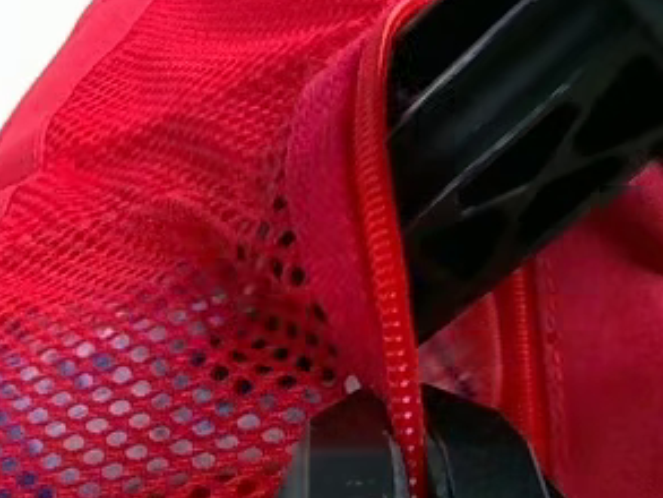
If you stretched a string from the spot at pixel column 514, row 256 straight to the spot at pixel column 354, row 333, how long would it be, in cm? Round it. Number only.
2
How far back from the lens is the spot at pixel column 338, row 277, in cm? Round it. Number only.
10
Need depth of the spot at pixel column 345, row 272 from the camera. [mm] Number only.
99
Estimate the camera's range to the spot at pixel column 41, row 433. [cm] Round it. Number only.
12
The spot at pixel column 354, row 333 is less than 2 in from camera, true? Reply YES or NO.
NO
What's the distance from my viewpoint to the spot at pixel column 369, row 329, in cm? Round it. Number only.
9
